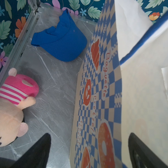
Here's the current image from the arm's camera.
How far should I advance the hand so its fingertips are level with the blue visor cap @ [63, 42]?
~31.7 cm

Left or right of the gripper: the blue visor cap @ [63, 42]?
Left

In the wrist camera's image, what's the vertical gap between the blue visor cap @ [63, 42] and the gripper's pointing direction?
6.4 cm up

